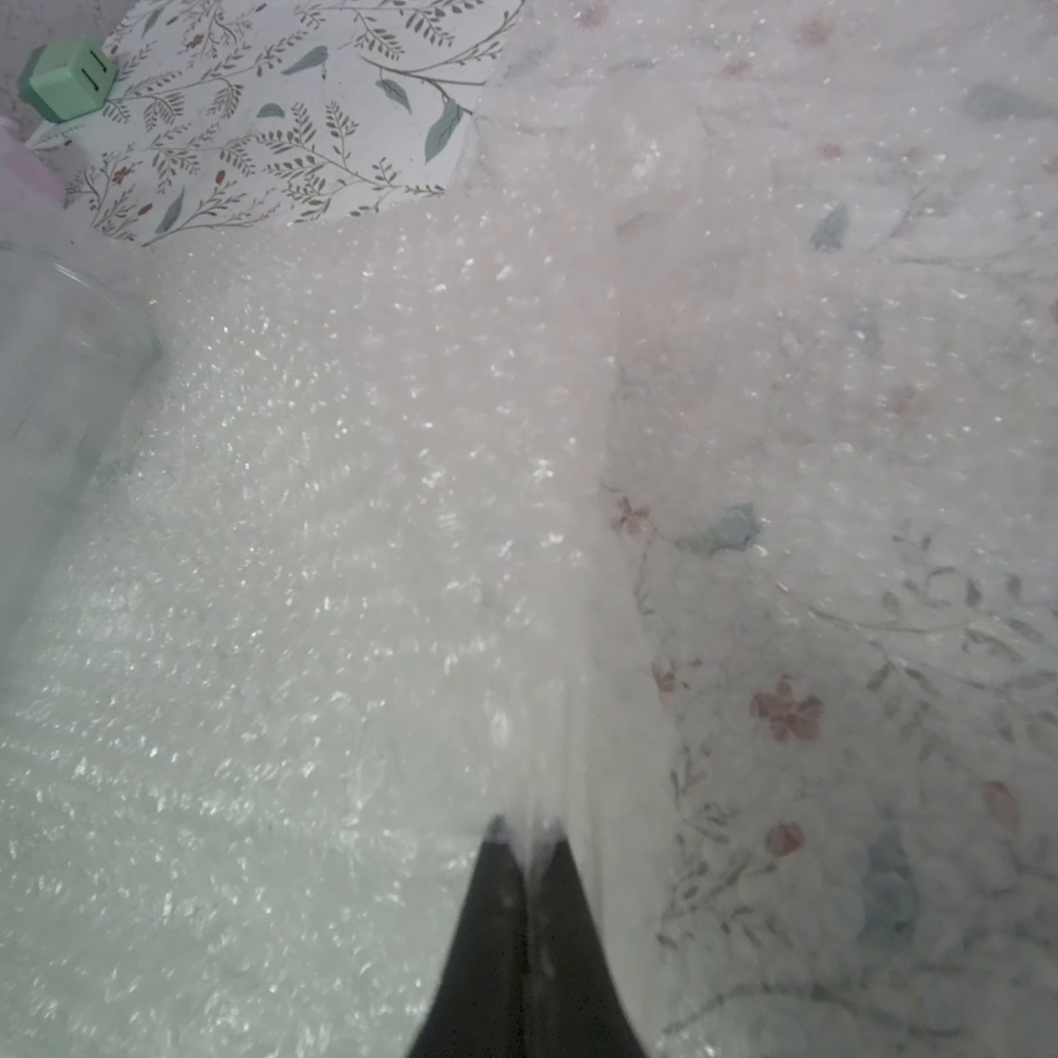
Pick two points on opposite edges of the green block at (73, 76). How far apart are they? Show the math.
Physical span ≈ 6.1 cm
Edge pixels: (20, 95), (110, 64)
Apparent span = √((110 - 20)² + (95 - 64)²) = 95 px
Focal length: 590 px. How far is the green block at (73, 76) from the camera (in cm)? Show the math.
Distance = focal length · physical span / apparent span = 590 · 6.1 / 95 = 37.9 cm
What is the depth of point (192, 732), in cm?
19.6
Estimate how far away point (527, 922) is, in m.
0.073
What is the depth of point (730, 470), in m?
0.187
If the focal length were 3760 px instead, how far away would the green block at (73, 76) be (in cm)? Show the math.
Distance = focal length · physical span / apparent span = 3760 · 6.1 / 95 = 241.4 cm
